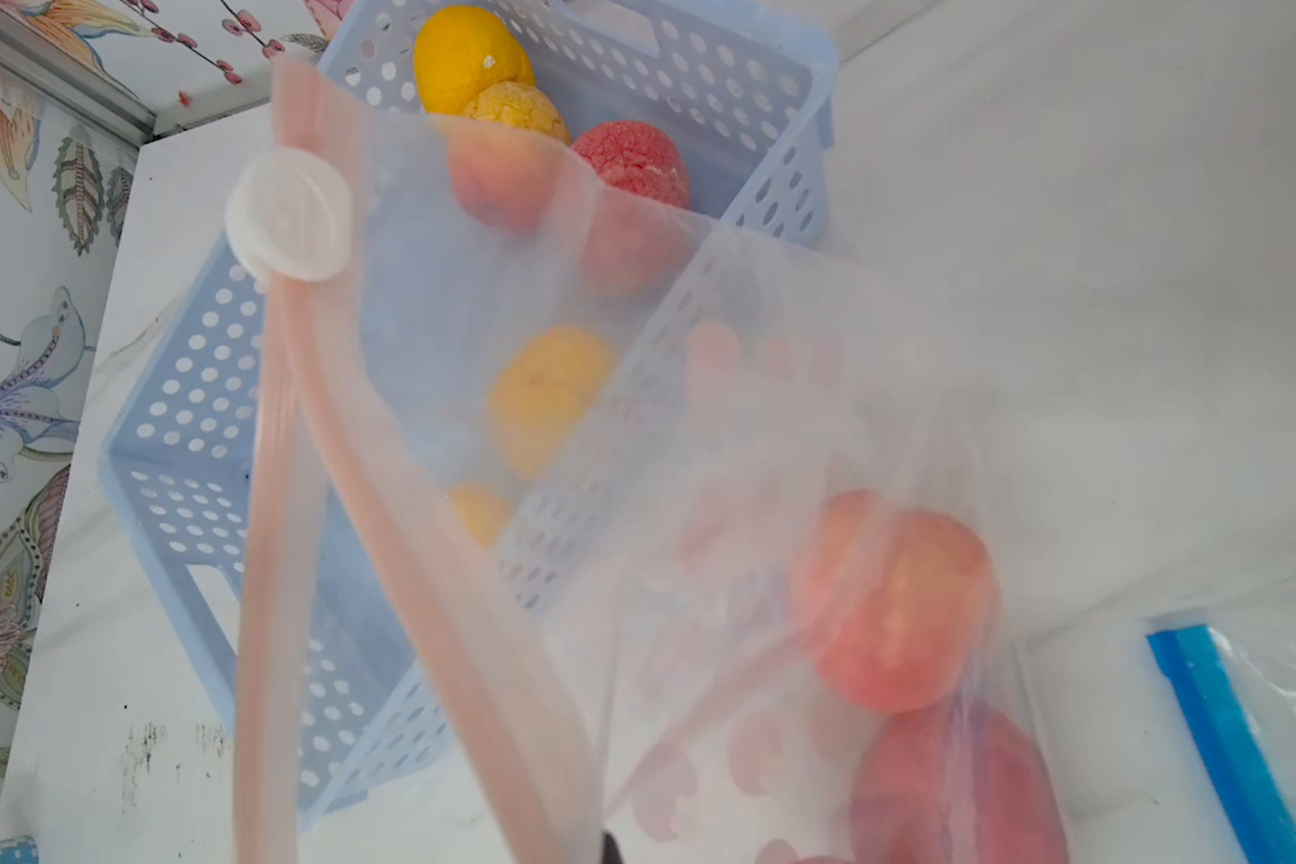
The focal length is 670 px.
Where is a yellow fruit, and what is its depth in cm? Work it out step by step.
Location: (466, 57)
Opposite edges: (414, 75), (513, 37)
Apparent size = √((513 − 414)² + (75 − 37)²) = 106 px
Real size ≈ 5.3 cm
Depth = focal length × real size ÷ apparent size = 670 × 5.3 ÷ 106 = 33.5 cm
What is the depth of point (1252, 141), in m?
0.227
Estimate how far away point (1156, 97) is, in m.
0.242
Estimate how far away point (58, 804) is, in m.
0.485
